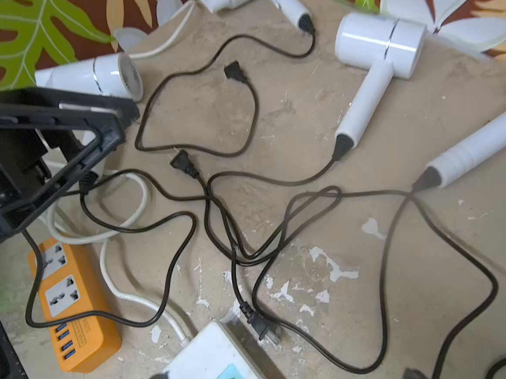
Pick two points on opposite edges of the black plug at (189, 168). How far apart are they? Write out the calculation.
Real size: about 4.5 cm
Edge pixels: (175, 155), (198, 177)
Size in the image = sqrt((198 - 175)^2 + (177 - 155)^2) = 32 px
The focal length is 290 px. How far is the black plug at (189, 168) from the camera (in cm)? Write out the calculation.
Depth = focal length * real size / size in the image = 290 * 4.5 / 32 = 40.8 cm
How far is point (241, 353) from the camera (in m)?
0.283
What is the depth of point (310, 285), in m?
0.332
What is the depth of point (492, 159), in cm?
37.4
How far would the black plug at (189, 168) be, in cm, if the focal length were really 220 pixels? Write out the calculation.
Depth = focal length * real size / size in the image = 220 * 4.5 / 32 = 30.9 cm
